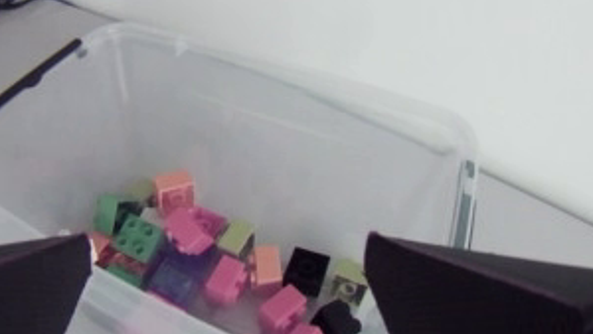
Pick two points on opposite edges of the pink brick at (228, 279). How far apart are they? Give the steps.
True size ≈ 3.9 cm
Endpoints: (213, 304), (239, 261)
Size in the image = √((239 − 213)² + (304 − 261)²) = 50 px
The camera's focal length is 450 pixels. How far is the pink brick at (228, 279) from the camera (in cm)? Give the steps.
Depth = focal length × true size / size in the image = 450 × 3.9 / 50 = 35.1 cm
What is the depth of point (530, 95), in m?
0.392
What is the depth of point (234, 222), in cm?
37.6
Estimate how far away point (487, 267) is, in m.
0.067
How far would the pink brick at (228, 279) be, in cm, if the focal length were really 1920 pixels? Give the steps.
Depth = focal length × true size / size in the image = 1920 × 3.9 / 50 = 149.8 cm
